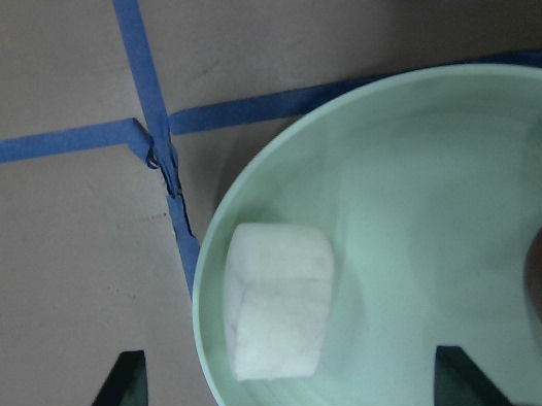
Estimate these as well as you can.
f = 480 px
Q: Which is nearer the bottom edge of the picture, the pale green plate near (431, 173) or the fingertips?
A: the fingertips
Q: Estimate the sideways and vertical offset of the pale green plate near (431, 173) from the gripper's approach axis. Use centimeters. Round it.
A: 6 to the right, 6 up
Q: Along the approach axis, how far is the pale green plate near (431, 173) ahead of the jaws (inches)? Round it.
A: 1
